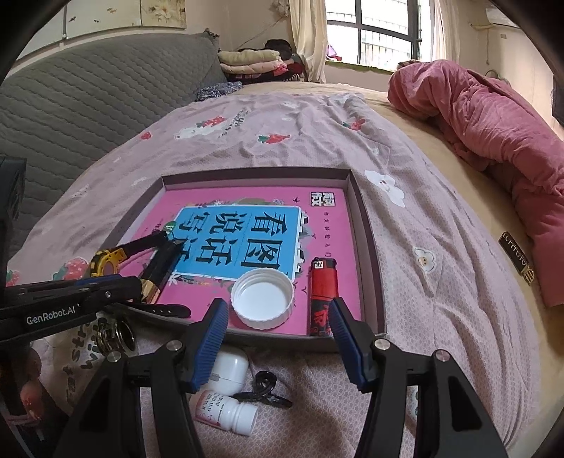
Answer this for the image: the black hair clip located at [264, 388] closer to the camera than the lighter located at [323, 292]? Reply YES or NO.
YES
What's the camera's distance to the white pill bottle located at [226, 412]?
0.103 m
distance camera the white case located at [229, 370]
0.135 m
How far would I have to move to get from the lighter located at [323, 292] to the white case located at [229, 370] in a straight line?
0.094 m
The white cap located at [263, 299] from the white pill bottle located at [226, 412], distance?
0.094 m
If I'm looking through this camera, how far away is the surface at [392, 262]?
0.195 m
